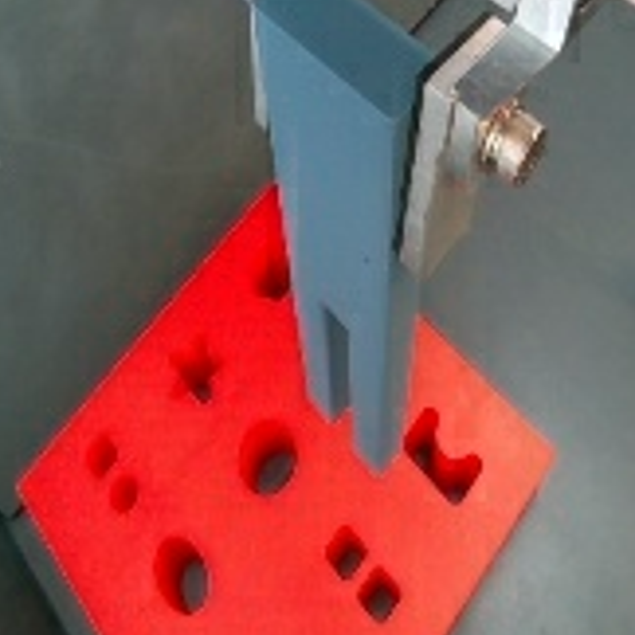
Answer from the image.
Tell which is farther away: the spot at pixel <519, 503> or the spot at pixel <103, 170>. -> The spot at pixel <103, 170> is further away.
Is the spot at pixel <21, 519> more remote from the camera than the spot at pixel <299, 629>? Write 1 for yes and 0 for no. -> 1
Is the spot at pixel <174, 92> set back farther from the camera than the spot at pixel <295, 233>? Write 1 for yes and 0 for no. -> 1
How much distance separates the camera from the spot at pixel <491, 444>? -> I'd say 350 mm.
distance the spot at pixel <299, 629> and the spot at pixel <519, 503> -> That's roughly 129 mm.
